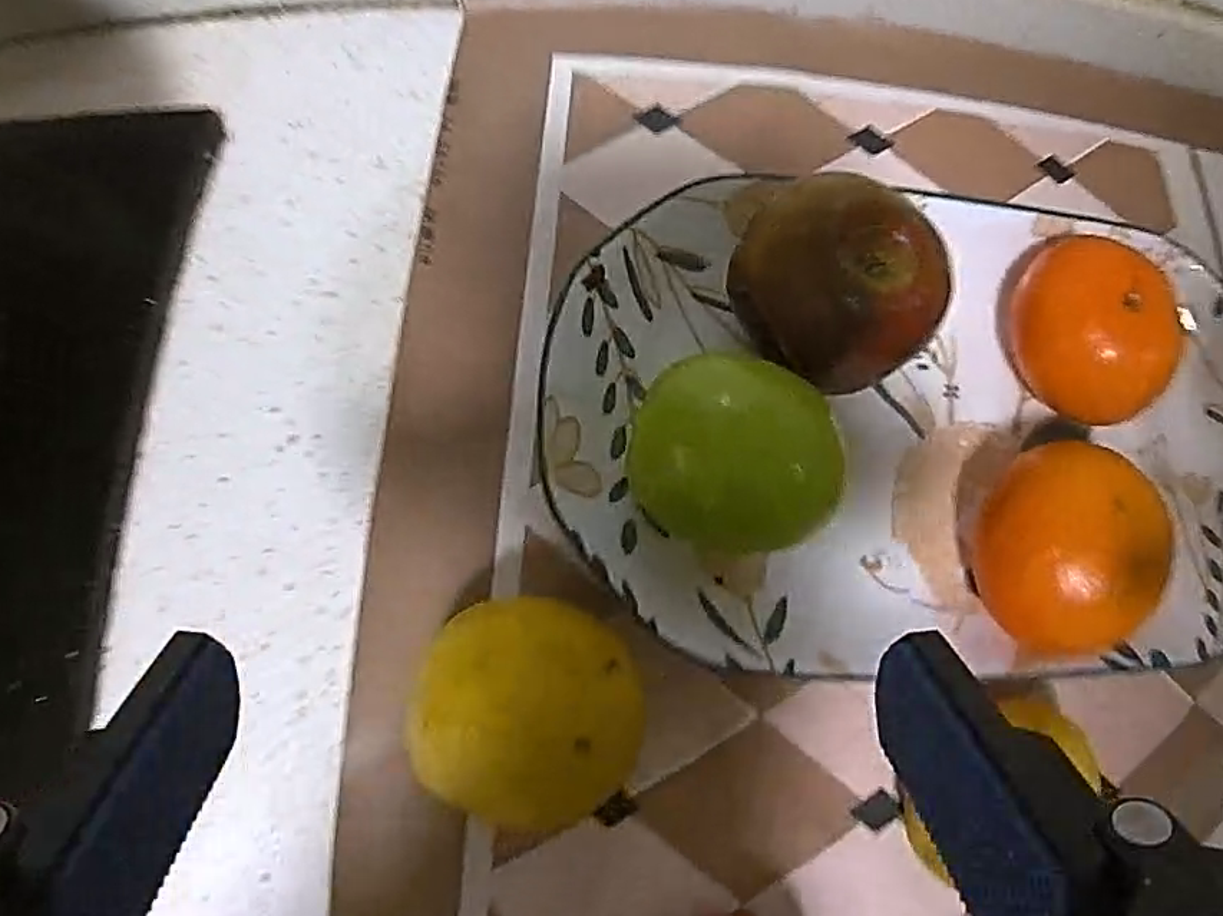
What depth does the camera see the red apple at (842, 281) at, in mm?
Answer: 226mm
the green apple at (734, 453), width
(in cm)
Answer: 6.0cm
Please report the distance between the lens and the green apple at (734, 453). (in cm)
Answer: 21.7cm
